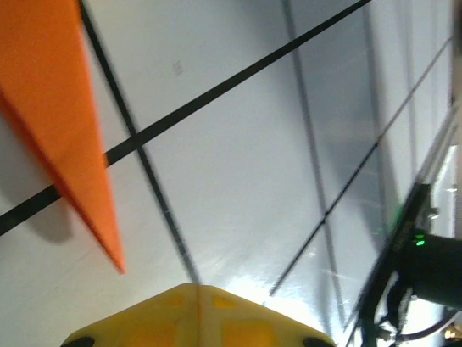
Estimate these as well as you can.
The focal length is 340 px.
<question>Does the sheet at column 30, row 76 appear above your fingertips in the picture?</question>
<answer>Yes.</answer>
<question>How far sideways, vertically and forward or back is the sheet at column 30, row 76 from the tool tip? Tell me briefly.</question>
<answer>Looks like 3.7 cm to the left, 6.0 cm up and 0.8 cm forward.</answer>
